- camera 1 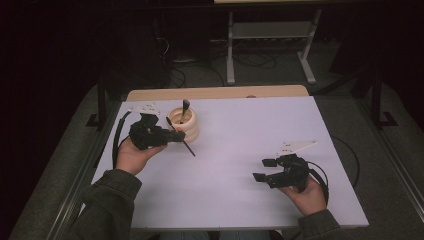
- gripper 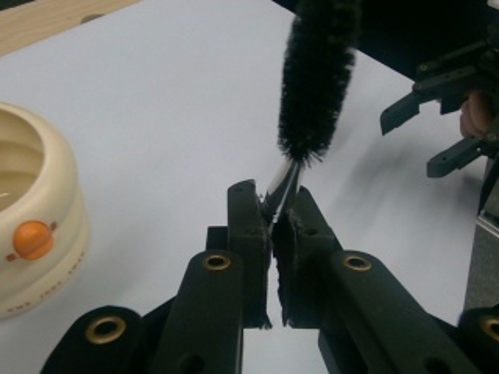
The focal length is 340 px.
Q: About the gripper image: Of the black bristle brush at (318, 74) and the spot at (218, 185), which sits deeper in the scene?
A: The spot at (218, 185).
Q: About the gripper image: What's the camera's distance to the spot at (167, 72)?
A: Roughly 38.3 cm.
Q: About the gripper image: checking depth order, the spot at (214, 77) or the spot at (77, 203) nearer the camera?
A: The spot at (77, 203).
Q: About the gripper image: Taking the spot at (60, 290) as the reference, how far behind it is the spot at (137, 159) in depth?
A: Roughly 7.8 cm.
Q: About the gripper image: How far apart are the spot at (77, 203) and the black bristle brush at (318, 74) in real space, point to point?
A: Roughly 17.9 cm.
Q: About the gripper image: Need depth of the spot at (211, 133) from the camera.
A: Roughly 34.8 cm.
